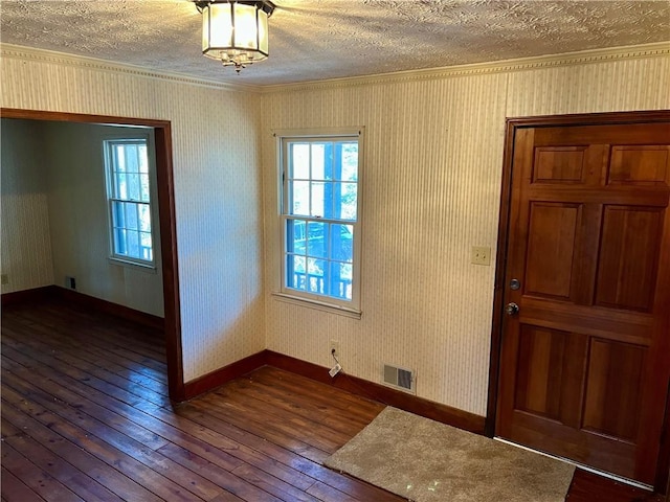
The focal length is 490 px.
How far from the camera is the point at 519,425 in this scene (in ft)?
10.1

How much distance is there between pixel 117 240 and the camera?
17.9 feet

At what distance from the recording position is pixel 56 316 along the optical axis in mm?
5547

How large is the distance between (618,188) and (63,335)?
4.99 metres

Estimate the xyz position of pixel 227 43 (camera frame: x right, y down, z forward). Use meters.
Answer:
(-0.37, -0.72, 1.70)

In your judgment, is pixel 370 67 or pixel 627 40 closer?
pixel 627 40

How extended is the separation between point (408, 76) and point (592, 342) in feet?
6.38

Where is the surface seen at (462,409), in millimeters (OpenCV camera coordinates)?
(846, 1054, 3285)

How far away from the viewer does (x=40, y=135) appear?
5.95 meters

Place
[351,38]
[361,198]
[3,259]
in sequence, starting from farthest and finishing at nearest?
[3,259] → [361,198] → [351,38]

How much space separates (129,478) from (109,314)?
328 centimetres

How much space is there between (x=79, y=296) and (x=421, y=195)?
468 cm

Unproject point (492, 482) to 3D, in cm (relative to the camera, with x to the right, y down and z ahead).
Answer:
(87, 128, 272)

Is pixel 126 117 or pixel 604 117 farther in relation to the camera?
pixel 126 117

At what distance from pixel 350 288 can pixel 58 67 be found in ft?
7.63

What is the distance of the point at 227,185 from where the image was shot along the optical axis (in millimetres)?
3781

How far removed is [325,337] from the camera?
3.90 meters

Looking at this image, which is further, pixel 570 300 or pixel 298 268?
pixel 298 268

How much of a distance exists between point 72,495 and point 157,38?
2.37 m

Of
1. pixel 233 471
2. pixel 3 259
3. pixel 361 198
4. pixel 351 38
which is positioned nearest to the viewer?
pixel 351 38

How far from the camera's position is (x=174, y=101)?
335 cm

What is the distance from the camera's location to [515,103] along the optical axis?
2.84 meters

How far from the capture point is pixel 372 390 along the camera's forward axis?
369 centimetres
